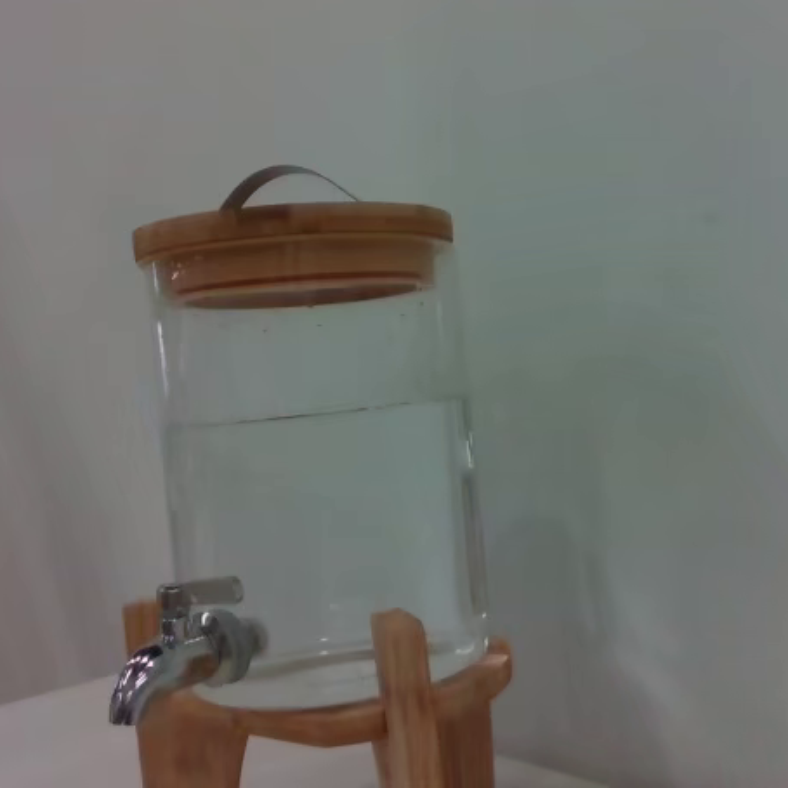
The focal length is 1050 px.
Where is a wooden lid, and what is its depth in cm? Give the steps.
Location: (292, 242)
Endpoints: (134, 237), (452, 237)
Span in the image = 452 - 134 = 318 px
Actual span ≈ 14.3 cm
Depth = focal length × actual span / span in the image = 1050 × 14.3 / 318 = 47.2 cm
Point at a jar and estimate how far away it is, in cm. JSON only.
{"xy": [315, 478], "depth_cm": 45.7}
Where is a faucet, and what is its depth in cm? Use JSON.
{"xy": [176, 655], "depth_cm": 45.2}
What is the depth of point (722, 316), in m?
0.530
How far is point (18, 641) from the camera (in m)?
1.168
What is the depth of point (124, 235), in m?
0.920
